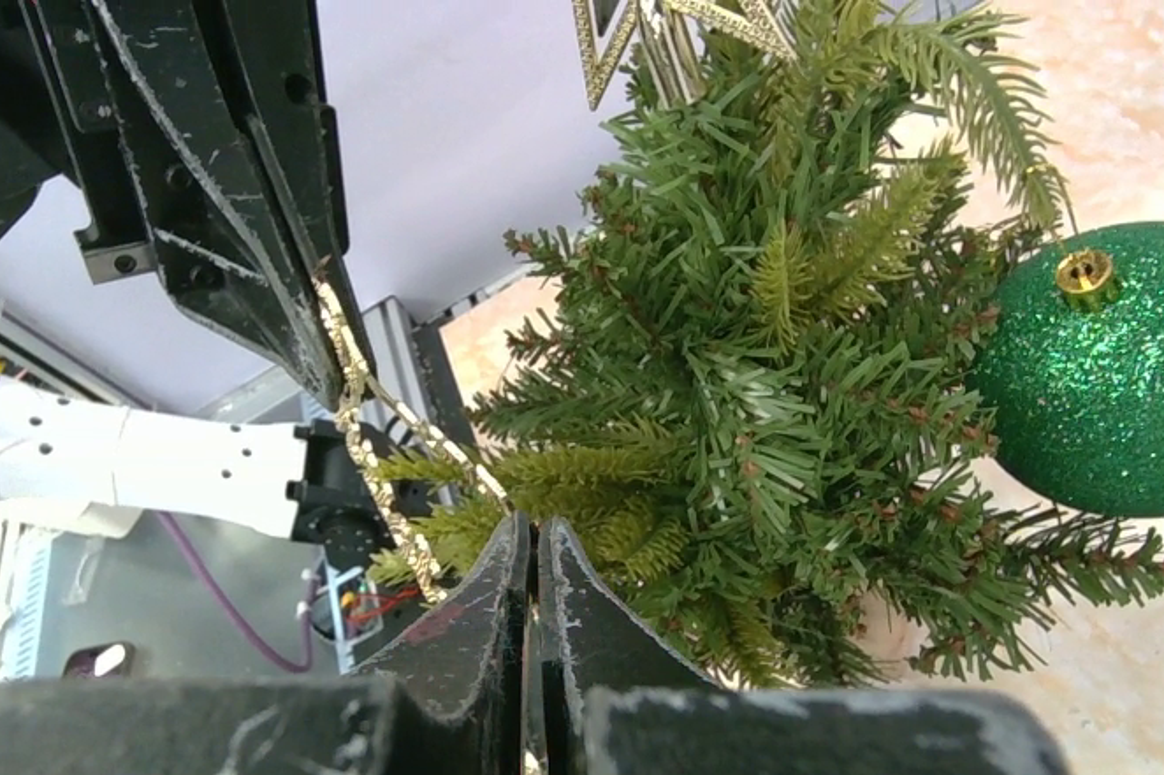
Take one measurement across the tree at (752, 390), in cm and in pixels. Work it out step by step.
True size ≈ 13.6 cm
Edge pixels: (503, 481), (991, 304)
Size in pixels = sqrt((991 - 503)^2 + (481 - 304)^2) = 519 px
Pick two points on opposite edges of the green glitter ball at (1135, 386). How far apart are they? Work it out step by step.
True size ≈ 7.1 cm
Edge pixels: (1135, 224), (1135, 515)
Size in pixels = 515 - 224 = 291 px
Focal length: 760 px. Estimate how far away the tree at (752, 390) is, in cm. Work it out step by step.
Depth = focal length * true size / size in pixels = 760 * 13.6 / 519 = 19.9 cm
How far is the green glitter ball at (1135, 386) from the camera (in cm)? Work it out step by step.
Depth = focal length * true size / size in pixels = 760 * 7.1 / 291 = 18.5 cm
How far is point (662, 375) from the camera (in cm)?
22.7
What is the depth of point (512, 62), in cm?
66.9
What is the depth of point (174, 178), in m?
0.206
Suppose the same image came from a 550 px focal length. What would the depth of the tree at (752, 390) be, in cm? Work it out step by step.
Depth = focal length * true size / size in pixels = 550 * 13.6 / 519 = 14.4 cm
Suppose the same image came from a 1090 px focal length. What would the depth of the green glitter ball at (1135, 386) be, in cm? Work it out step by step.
Depth = focal length * true size / size in pixels = 1090 * 7.1 / 291 = 26.6 cm
